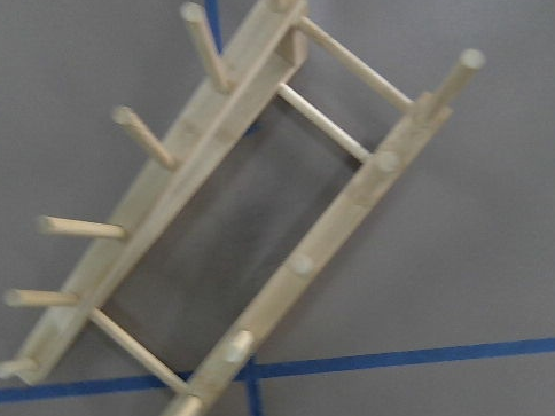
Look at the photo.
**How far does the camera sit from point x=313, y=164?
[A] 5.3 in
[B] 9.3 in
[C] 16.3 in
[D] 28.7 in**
[C]

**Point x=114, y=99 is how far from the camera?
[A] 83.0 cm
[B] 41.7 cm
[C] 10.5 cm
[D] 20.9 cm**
[B]

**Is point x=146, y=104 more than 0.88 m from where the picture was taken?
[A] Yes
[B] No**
[B]

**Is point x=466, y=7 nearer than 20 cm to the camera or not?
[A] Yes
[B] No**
[B]

